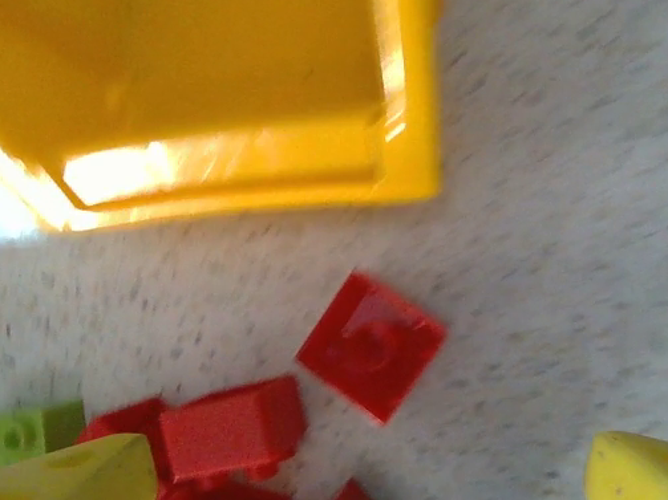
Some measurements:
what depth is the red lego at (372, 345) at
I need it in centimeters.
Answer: about 14.5 cm
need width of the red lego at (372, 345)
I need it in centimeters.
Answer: about 3.2 cm
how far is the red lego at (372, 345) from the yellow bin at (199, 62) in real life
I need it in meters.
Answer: about 0.114 m
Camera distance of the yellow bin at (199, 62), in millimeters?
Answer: about 178 mm
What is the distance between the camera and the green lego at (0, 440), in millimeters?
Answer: about 170 mm
